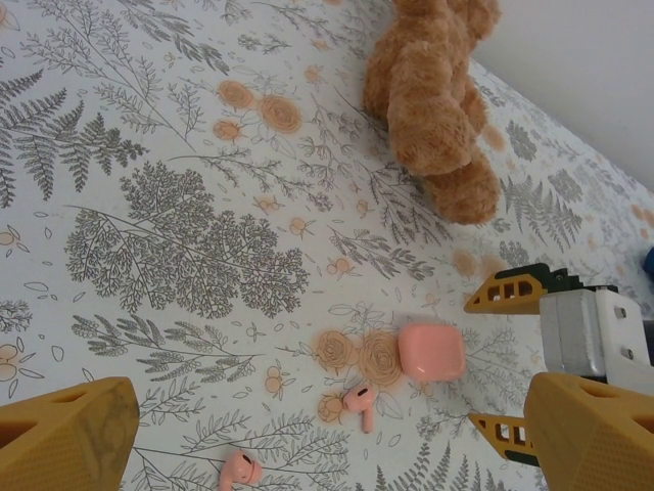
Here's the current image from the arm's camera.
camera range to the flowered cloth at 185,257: 27 cm
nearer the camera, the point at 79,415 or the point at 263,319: the point at 79,415
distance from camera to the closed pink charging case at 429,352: 31 cm
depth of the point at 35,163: 24 cm
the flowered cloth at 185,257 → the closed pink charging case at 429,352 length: 19 cm
